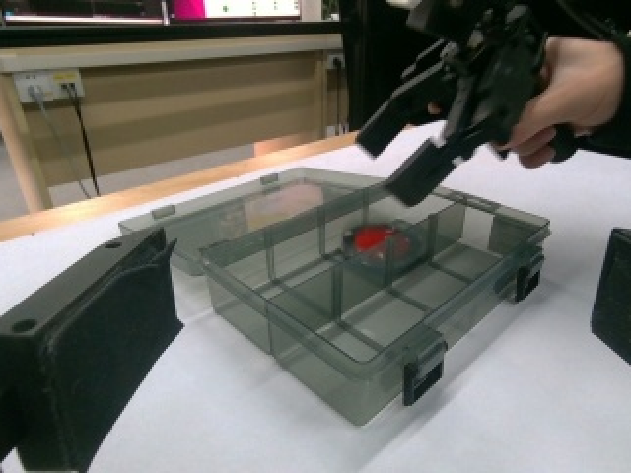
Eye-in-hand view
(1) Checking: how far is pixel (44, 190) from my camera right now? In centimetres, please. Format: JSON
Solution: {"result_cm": 144}
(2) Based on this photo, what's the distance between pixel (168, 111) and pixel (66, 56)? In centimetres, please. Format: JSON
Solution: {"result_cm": 33}
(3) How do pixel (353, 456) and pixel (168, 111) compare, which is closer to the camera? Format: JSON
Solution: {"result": "pixel (353, 456)"}
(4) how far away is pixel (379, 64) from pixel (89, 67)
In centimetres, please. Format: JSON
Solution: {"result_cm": 89}
